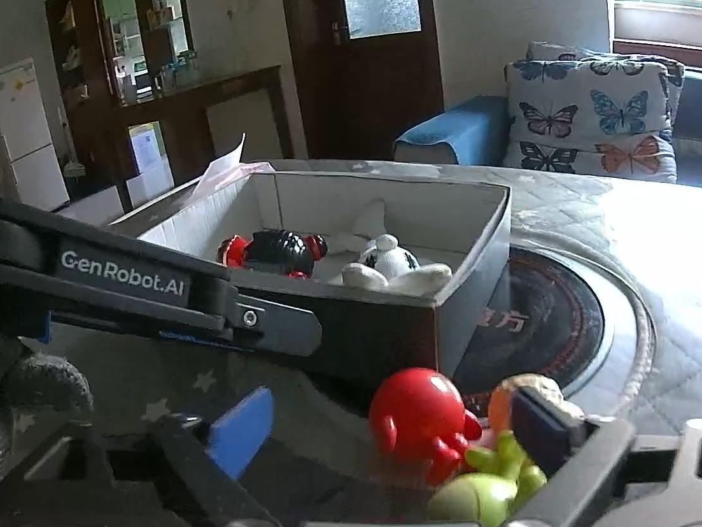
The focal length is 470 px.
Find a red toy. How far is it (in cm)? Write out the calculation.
Pixel: (420, 419)
Opposite edges: (397, 459), (450, 382)
Apparent size = √((450 - 397)² + (459 - 382)²) = 93 px
Physical size ≈ 4.6 cm
Distance from the camera = focal length · physical size / apparent size = 470 · 4.6 / 93 = 23.2 cm
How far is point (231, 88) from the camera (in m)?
2.218
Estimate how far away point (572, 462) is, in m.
0.073
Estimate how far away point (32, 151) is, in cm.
304.5
